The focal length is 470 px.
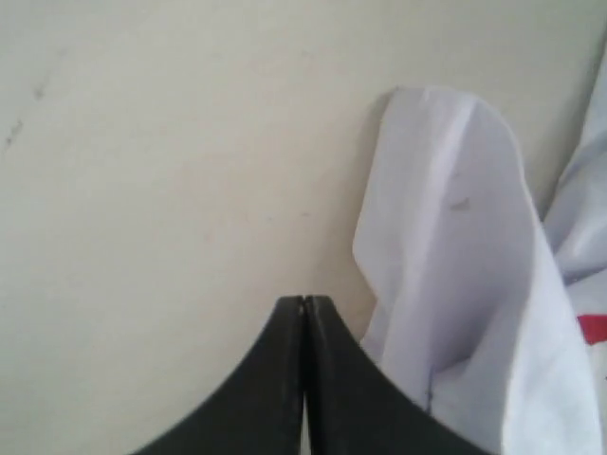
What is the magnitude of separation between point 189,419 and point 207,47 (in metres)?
0.19

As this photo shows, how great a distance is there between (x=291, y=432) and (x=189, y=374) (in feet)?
0.63

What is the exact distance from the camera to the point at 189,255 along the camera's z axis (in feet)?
0.77

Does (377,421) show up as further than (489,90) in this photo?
No

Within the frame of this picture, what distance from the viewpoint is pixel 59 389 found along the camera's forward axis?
246 millimetres

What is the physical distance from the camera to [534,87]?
0.21 metres

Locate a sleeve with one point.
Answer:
(455, 246)

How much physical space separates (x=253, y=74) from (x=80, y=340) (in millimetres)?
162

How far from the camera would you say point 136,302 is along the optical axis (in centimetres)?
23.8

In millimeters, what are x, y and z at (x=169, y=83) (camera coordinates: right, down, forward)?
(-64, -59, 226)

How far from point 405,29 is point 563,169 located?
97 mm

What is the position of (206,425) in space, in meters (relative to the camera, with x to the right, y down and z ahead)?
(-0.013, 0.030, 0.064)

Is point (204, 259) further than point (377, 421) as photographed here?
Yes

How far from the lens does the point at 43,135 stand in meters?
0.23

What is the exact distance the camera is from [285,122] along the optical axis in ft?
0.74

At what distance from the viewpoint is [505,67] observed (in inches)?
8.42

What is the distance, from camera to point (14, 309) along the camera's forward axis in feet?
0.80
